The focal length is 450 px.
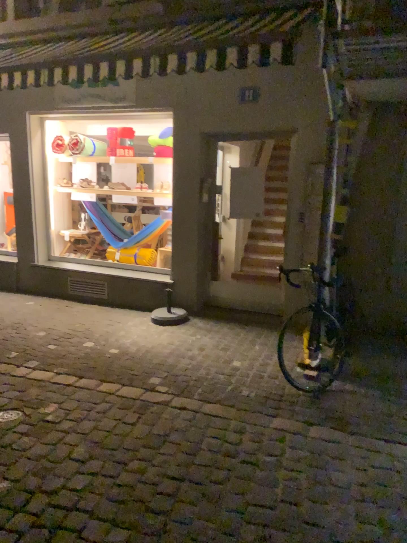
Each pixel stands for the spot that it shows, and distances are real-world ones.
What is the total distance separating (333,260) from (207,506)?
8.50ft

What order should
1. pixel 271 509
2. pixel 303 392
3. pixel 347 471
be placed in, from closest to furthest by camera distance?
pixel 271 509, pixel 347 471, pixel 303 392

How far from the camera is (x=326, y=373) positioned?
12.3 feet

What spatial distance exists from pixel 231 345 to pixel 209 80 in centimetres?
281

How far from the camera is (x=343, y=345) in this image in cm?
389

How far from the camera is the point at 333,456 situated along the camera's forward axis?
2758 millimetres

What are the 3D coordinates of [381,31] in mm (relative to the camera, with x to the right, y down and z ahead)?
(1229, -1604, 3092)

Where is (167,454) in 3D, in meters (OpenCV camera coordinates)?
(-0.21, 1.15, 2.74)

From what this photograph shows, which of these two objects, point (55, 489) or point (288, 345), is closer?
point (55, 489)

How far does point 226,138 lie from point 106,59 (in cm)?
153

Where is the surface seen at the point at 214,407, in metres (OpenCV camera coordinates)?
(0.08, 1.04, 3.31)

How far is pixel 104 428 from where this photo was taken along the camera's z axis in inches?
118

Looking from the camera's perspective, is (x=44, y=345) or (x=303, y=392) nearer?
(x=303, y=392)

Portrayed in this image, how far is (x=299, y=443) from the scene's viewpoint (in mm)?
2879

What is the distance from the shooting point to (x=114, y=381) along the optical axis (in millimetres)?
3684

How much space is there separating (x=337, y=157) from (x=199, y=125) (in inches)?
62.5

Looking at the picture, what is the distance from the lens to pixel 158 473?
8.40ft

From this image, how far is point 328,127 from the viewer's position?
13.9ft

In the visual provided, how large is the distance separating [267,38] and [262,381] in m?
2.65

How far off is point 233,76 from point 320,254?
2.08 metres

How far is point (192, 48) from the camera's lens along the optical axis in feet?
11.9

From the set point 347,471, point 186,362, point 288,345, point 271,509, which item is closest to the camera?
point 271,509

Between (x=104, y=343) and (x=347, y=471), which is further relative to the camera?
(x=104, y=343)
